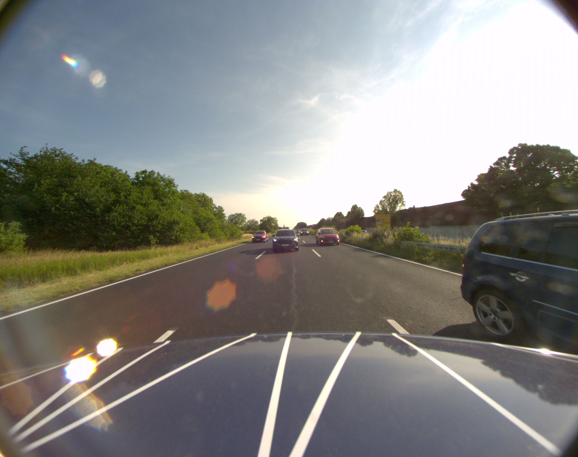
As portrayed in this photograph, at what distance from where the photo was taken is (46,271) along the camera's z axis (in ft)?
29.4

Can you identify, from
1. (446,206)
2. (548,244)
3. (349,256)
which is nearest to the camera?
(548,244)

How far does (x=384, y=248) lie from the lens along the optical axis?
13.2 metres

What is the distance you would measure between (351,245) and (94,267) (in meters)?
18.1

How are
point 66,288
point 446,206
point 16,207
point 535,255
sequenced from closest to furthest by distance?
point 535,255 → point 66,288 → point 16,207 → point 446,206

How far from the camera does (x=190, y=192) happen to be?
44.8 m

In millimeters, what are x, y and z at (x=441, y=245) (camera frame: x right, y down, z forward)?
(2752, 274, 3691)

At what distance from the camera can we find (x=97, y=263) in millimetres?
11305

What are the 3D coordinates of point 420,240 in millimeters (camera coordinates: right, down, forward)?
(2774, 201, 4310)

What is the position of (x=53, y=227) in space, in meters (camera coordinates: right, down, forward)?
(-28.64, -0.46, 24.54)

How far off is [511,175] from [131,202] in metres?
41.0

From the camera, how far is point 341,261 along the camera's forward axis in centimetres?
993

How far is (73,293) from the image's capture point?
19.0 feet

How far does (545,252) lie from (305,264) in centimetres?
727

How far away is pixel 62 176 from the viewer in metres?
23.5

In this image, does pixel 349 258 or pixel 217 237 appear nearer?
pixel 349 258

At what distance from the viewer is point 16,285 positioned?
25.6 ft

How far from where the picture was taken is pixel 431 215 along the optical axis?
38.5 m

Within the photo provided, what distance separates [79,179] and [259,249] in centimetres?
2218

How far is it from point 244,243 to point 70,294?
20.5 meters

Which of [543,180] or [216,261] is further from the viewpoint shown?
[543,180]

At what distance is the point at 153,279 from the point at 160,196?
82.8 ft

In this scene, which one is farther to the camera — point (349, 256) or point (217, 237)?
point (217, 237)
